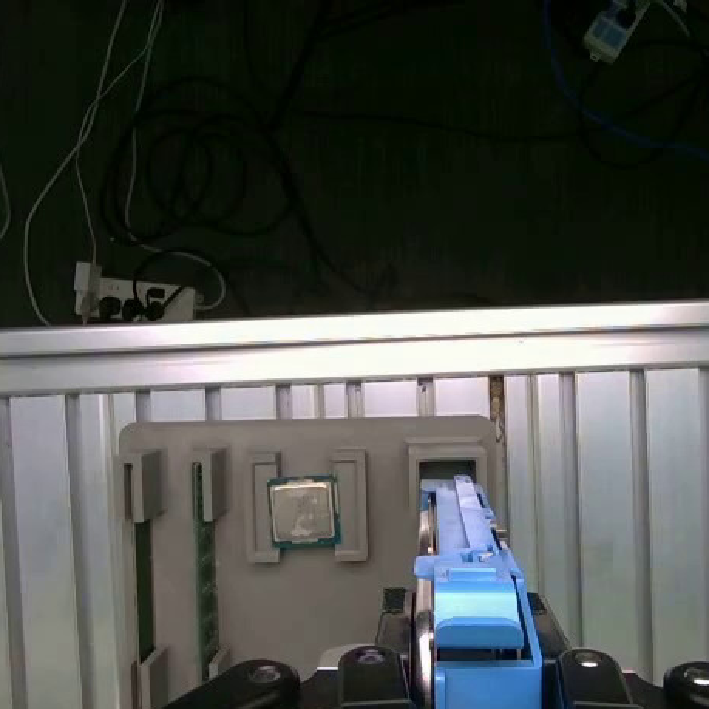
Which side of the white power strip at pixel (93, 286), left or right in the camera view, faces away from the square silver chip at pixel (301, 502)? left
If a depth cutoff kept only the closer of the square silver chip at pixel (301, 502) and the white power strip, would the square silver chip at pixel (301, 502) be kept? yes
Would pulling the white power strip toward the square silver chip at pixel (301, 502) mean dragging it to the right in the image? yes
